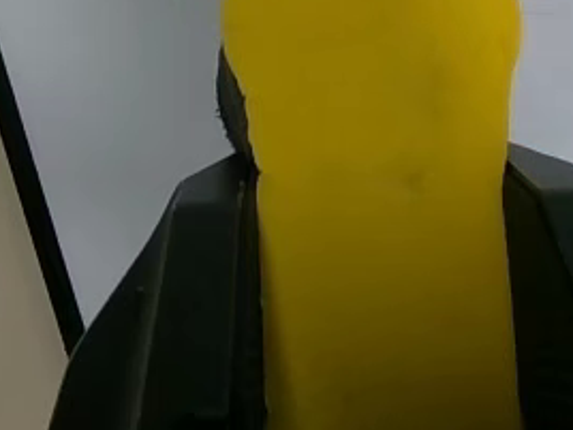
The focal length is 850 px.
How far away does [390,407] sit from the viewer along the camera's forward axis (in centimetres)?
7.8

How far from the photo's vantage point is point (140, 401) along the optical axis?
0.210 ft

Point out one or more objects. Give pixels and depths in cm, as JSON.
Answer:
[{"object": "eraser", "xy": [388, 236], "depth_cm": 8.0}]

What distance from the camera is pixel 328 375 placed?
78mm

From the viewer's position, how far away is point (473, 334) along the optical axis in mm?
79

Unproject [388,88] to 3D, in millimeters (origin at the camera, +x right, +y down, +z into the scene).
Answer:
(10, -13, 83)

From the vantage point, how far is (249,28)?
0.281ft

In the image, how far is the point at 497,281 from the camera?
8.0cm

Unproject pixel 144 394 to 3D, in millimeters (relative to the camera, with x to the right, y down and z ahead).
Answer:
(-10, 13, 64)

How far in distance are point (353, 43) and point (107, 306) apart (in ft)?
0.12

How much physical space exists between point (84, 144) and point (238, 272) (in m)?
0.11

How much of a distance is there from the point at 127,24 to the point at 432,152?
0.332 ft

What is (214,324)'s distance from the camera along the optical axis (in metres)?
0.07

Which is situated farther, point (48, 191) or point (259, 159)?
point (48, 191)

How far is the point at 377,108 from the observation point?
8.3 cm

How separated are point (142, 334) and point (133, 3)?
0.11 metres

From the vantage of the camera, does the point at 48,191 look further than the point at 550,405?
Yes

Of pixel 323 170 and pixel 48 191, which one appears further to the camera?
pixel 48 191
